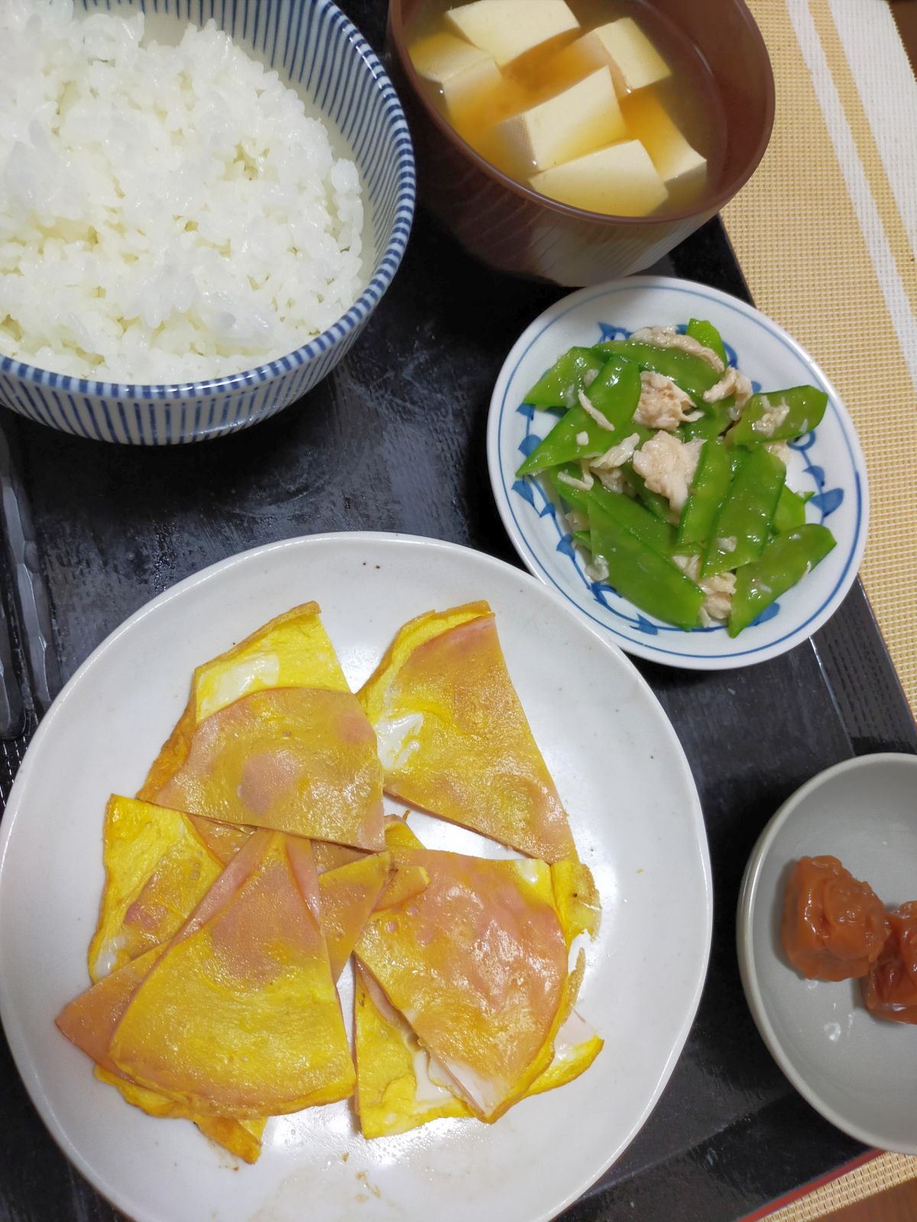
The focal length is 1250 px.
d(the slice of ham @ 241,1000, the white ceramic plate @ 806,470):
9 inches
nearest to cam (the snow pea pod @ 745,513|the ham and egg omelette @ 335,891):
the ham and egg omelette
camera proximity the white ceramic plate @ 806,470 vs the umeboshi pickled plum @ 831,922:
the umeboshi pickled plum
